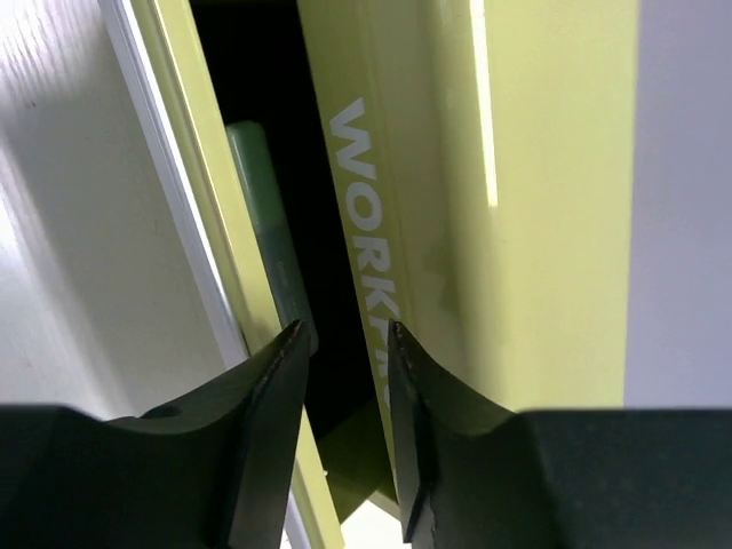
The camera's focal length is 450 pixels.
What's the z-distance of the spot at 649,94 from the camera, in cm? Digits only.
35.8

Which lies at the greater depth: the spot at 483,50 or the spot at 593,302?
spot at 593,302

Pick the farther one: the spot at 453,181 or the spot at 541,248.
spot at 541,248

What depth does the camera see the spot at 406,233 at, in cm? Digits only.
14.9

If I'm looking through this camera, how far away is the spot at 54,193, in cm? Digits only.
22.4

